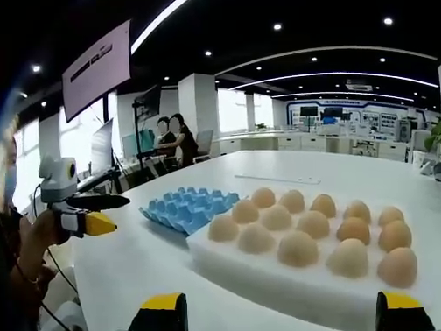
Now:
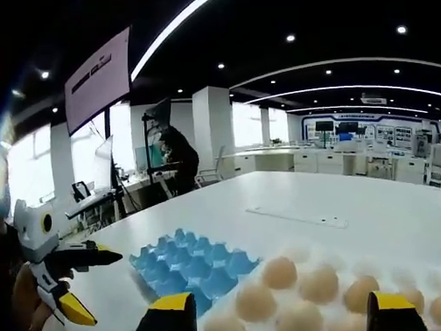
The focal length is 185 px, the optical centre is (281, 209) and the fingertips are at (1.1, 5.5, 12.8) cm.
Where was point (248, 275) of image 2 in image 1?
[240, 200]
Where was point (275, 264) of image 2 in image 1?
[260, 193]
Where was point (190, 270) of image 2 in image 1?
[195, 205]
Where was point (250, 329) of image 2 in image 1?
[242, 227]
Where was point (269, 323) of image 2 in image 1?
[255, 223]
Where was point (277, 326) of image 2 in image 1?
[261, 223]
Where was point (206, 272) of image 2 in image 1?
[208, 206]
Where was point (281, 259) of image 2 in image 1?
[265, 190]
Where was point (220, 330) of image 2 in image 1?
[221, 227]
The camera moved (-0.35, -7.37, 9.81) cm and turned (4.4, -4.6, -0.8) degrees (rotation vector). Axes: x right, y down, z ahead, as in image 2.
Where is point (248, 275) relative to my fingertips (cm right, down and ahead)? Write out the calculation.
Same point in image 1: (240, 200)
Lens distortion: small
Corrected for the turn = (240, 200) rotated by (-4.4, 4.6, 0.8) degrees = (255, 214)
Parallax in y = 214 - 275 = -61 px
Pixels from centre = 214 - 209 = 5 px
Depth = (focal length · move down - pixels from centre · move ahead) / parallax = (185 · (-7.37) - 5 · 9.81) / (-61) = (-1363.45 - 49.05) / (-61) = -1412.5 / (-61) = 23.2 cm
Right of the camera ≈ -4.3 cm
Down from the camera ≈ 8.7 cm
Offset = (right, down, depth) - fingertips = (-4.3, 8.7, 23.2) - (1.1, 5.5, 12.8) = (-5.4, 3.2, 10.4) cm
Between the fingers? no
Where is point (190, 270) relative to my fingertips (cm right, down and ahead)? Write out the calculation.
Same point in image 1: (195, 205)
Lens distortion: too large to triangulate
Depth by eye ≈ 24.8 cm
Right of the camera ≈ -13.9 cm
Down from the camera ≈ 9.3 cm
Offset = (right, down, depth) - fingertips = (-13.9, 9.3, 24.8) - (1.1, 5.5, 12.8) = (-15.0, 3.8, 12.0) cm
Between the fingers? no
